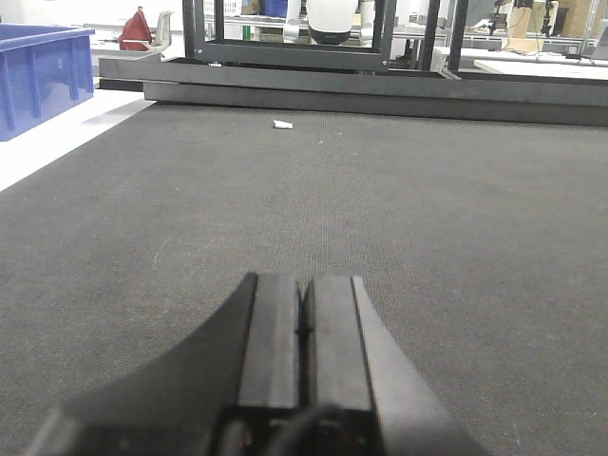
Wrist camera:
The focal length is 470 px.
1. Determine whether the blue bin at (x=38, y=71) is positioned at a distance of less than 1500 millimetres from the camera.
yep
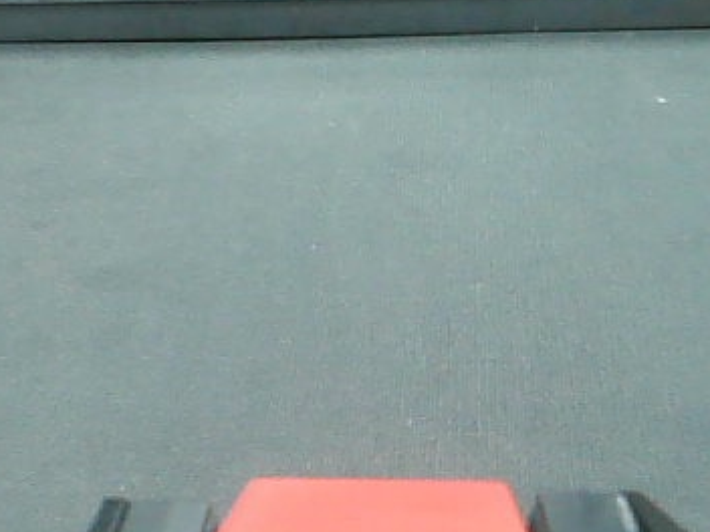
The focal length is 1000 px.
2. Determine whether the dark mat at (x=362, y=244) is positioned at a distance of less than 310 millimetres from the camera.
nope
